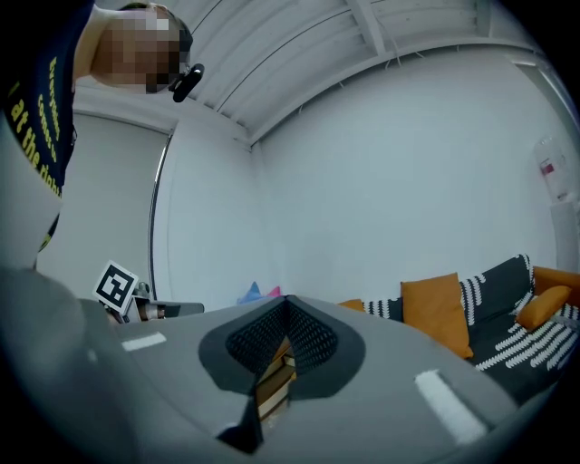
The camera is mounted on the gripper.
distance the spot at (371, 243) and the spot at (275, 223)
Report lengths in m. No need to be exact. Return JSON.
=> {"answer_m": 0.93}
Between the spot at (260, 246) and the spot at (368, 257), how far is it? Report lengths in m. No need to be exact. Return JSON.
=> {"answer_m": 0.99}
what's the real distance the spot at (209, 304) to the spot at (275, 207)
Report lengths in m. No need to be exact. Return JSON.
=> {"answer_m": 1.10}
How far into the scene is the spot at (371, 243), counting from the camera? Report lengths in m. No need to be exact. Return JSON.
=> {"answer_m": 0.91}
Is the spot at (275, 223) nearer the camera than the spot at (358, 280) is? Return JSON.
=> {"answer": false}
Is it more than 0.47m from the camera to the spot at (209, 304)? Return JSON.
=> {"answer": true}
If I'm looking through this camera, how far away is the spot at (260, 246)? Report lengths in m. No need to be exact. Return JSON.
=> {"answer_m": 1.37}
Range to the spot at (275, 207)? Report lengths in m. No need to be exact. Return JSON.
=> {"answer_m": 1.47}
